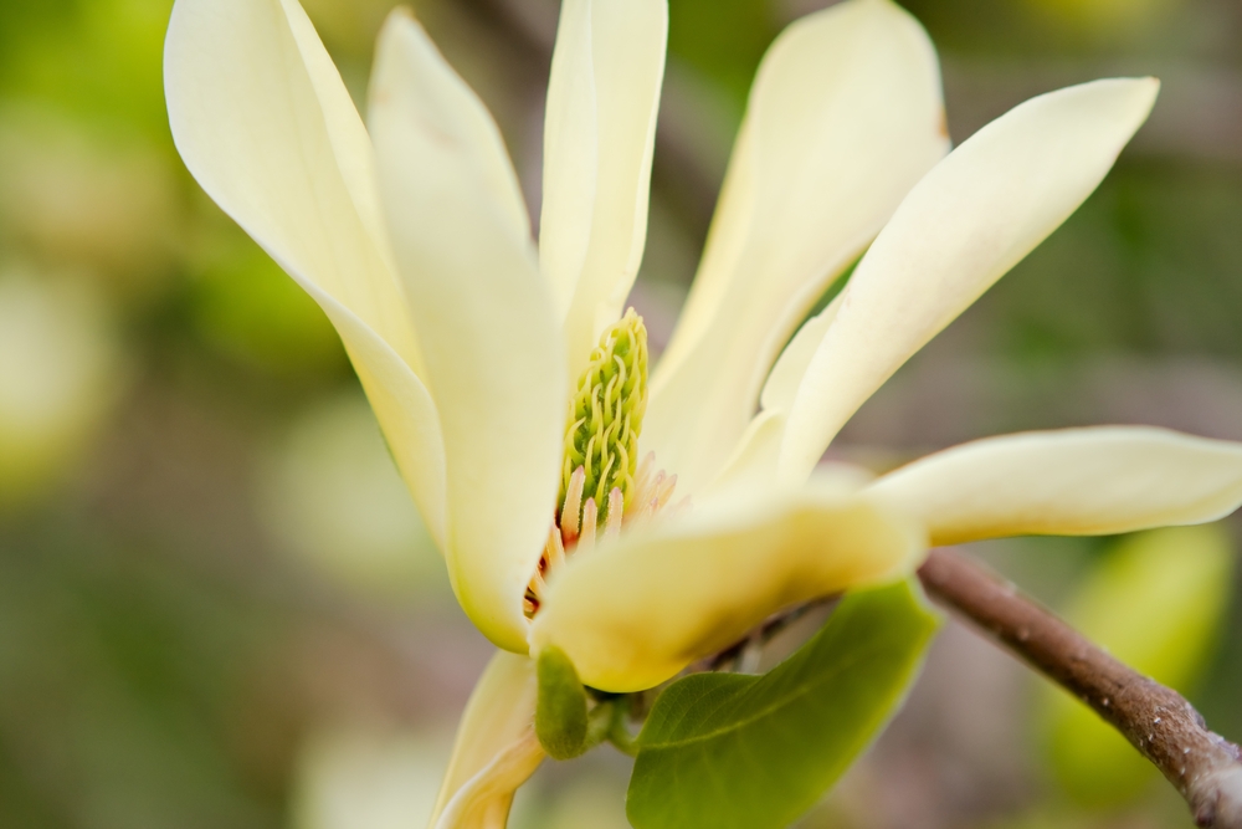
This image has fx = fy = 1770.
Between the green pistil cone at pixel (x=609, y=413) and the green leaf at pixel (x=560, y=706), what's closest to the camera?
The green leaf

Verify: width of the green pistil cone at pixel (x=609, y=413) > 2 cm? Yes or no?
No

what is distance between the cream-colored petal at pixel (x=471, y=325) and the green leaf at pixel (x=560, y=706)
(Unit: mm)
~41 mm

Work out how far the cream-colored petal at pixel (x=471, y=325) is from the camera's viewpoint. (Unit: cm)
~16.5 cm

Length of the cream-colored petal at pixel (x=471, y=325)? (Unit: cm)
~6.0 cm

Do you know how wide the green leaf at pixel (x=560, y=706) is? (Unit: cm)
~0.5 cm

